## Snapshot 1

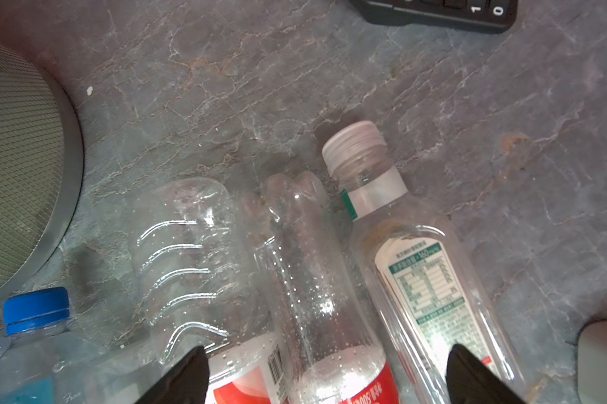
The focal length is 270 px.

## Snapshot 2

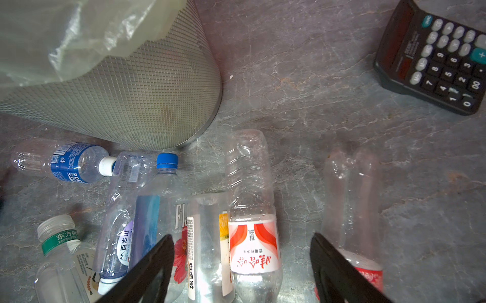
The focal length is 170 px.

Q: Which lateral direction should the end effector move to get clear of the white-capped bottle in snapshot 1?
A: left
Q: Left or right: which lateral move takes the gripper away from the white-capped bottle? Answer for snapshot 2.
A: right
